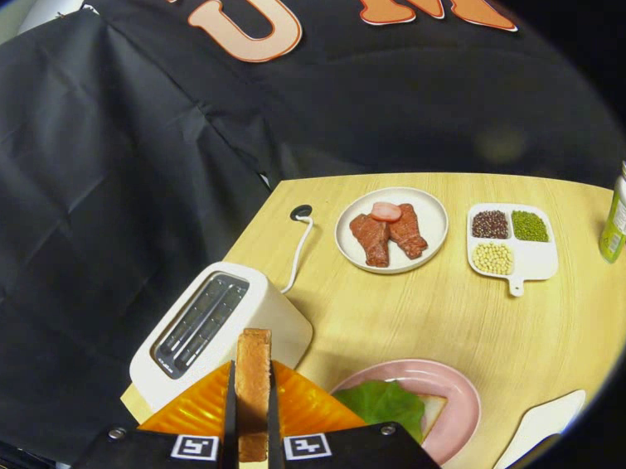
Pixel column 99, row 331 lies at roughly 62.0 centimeters from the camera.
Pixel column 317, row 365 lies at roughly 34.4 centimeters from the camera.
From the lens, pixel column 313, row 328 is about 37.1 centimeters away.
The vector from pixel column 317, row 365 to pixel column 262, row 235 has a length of 38.2 centimeters.
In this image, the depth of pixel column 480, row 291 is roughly 32.9 centimeters.
